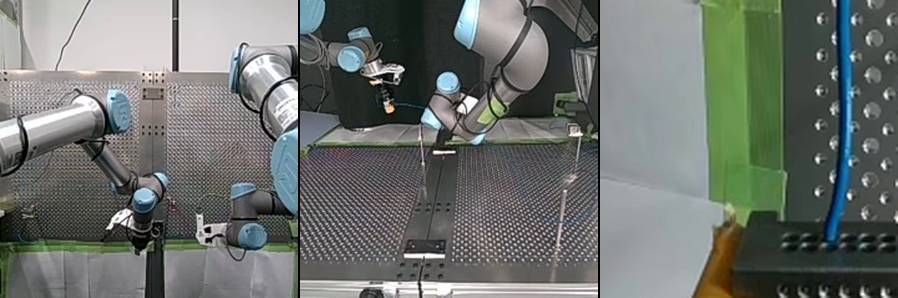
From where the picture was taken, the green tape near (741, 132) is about 39.0 cm away.
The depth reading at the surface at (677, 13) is 39.4 cm.
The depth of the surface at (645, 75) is 41.2 cm.
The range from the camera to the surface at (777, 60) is 37.2 cm.
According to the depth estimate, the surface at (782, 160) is 38.3 cm from the camera.
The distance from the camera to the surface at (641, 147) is 42.4 cm.
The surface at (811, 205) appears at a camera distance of 38.0 cm.
